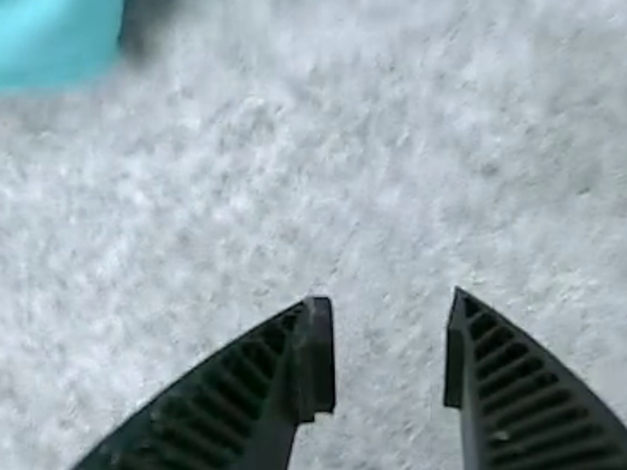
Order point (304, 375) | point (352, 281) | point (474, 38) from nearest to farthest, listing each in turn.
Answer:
point (304, 375) < point (474, 38) < point (352, 281)

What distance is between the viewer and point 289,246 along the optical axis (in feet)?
0.66

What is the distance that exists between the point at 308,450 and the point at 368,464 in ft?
0.06

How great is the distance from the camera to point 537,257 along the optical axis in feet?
0.66

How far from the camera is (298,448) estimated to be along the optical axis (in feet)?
0.76

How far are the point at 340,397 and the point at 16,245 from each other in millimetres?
96

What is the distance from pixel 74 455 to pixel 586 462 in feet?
0.59

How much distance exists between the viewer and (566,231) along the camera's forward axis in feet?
0.65

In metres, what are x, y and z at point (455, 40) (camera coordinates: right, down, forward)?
(0.033, -0.045, 0.177)

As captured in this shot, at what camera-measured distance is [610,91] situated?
18.1 centimetres

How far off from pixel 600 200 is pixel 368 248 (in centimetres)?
6.0

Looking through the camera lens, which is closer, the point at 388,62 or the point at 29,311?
the point at 388,62

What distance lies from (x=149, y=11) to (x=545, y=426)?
128 mm

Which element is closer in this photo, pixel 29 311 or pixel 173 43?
pixel 173 43

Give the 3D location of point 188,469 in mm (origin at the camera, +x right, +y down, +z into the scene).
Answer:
(-14, 27, 93)

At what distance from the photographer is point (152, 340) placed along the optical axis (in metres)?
0.22

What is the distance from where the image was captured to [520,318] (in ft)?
0.68

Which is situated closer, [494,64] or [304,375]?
[304,375]

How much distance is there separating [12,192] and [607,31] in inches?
5.86

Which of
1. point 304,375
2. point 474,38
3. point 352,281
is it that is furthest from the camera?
point 352,281

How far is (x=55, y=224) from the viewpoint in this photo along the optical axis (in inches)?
7.93

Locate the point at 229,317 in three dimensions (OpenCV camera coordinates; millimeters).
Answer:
(-22, 22, 212)

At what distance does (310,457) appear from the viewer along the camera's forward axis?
232 millimetres
